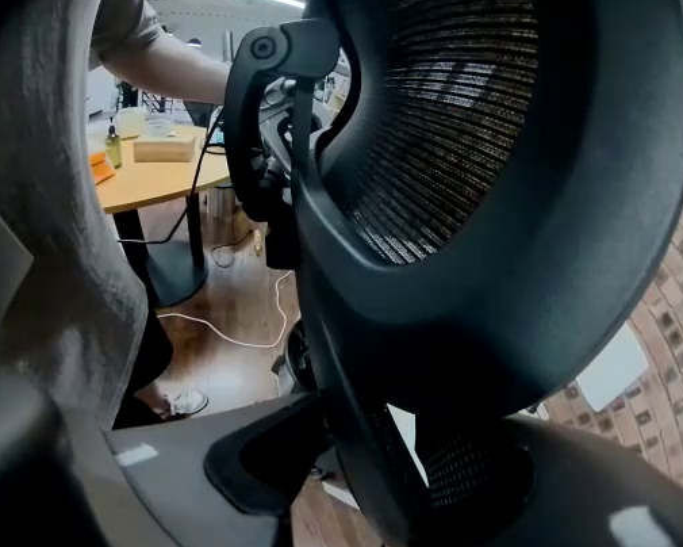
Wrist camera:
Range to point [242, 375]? Roughly 874 mm from the viewpoint.
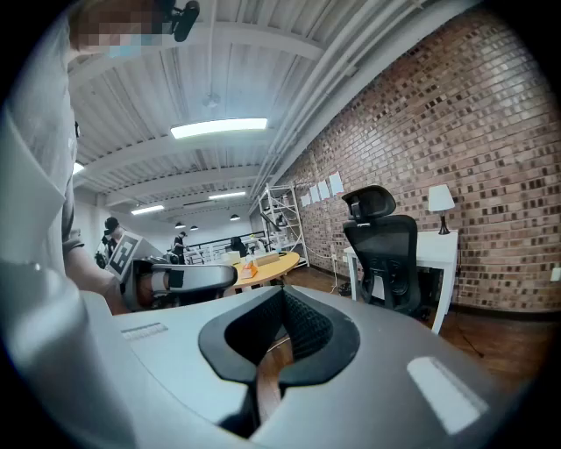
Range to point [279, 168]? Roughly 3498 mm from the viewpoint.
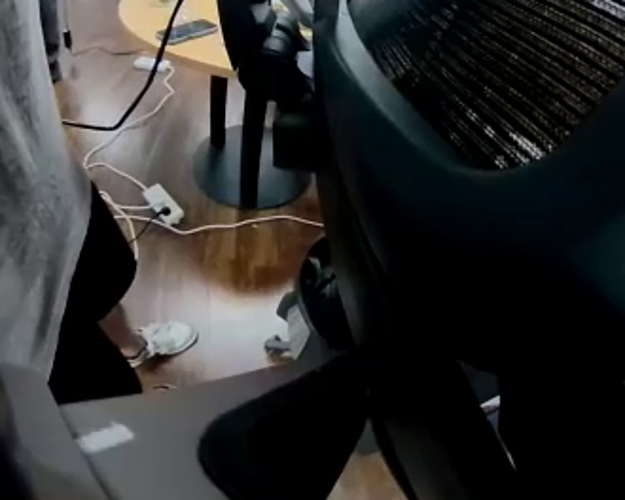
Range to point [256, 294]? Roughly 1101 mm from the viewpoint.
